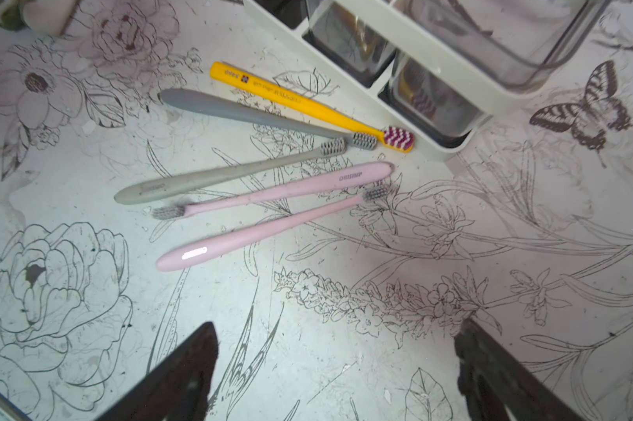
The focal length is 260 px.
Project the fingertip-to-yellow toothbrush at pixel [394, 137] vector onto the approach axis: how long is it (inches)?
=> 5.4 inches
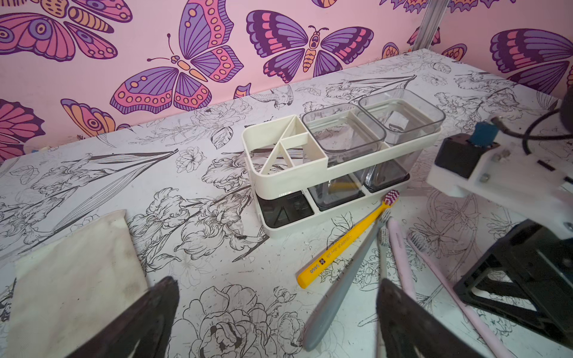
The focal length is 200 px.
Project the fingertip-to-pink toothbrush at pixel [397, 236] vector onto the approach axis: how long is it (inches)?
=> 5.2 inches
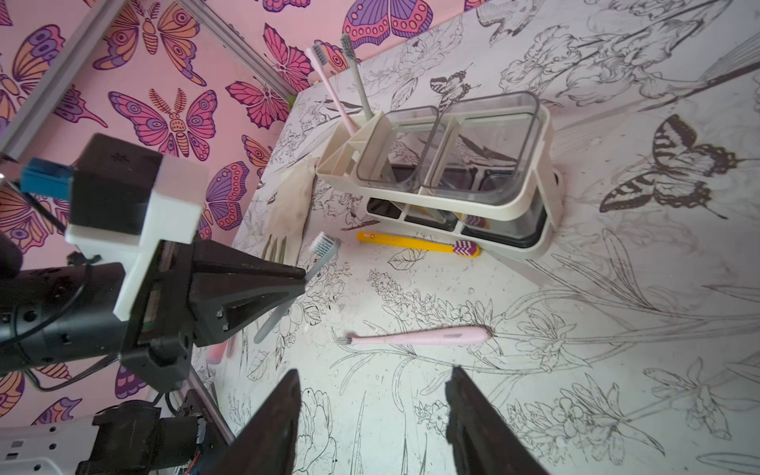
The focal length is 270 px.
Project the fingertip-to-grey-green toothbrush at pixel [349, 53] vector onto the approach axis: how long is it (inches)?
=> 9.1 inches
